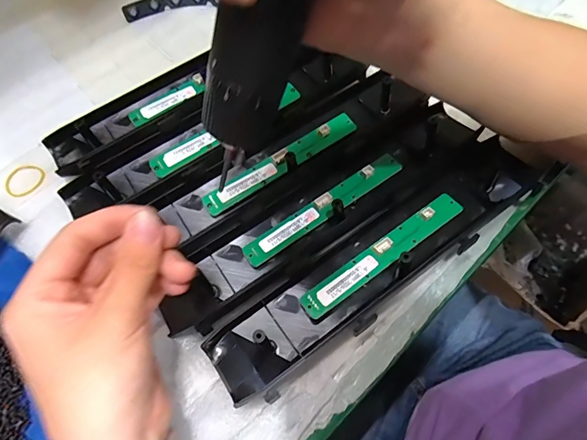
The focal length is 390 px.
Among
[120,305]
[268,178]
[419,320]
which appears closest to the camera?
[120,305]

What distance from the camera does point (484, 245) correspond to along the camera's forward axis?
0.958 feet

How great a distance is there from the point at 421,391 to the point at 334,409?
0.225 m

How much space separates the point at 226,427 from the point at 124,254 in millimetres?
133

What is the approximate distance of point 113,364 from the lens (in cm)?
16.5

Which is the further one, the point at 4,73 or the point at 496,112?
the point at 4,73

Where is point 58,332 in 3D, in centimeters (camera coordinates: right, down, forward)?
(-10.4, 5.0, 17.0)

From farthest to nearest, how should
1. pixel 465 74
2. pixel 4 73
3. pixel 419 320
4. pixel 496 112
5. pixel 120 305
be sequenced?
pixel 4 73
pixel 419 320
pixel 496 112
pixel 465 74
pixel 120 305

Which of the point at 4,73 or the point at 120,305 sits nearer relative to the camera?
the point at 120,305

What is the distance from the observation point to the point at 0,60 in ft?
1.157

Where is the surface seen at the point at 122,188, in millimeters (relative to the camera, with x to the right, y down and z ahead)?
(-136, -25, 306)

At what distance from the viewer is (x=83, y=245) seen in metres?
0.195

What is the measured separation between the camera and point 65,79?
0.350 metres

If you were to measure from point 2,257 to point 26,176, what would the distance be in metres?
0.071

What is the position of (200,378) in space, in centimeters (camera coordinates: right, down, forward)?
(-6.1, 10.4, 25.3)

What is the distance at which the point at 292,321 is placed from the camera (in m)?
0.265

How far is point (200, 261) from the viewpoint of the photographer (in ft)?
0.925

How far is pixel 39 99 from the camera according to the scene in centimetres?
34.2

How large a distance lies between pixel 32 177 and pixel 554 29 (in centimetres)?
38.8

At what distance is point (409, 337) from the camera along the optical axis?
0.268 metres

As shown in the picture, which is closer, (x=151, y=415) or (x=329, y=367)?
(x=151, y=415)

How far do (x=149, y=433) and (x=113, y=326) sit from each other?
53mm

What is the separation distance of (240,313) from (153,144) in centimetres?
16.2
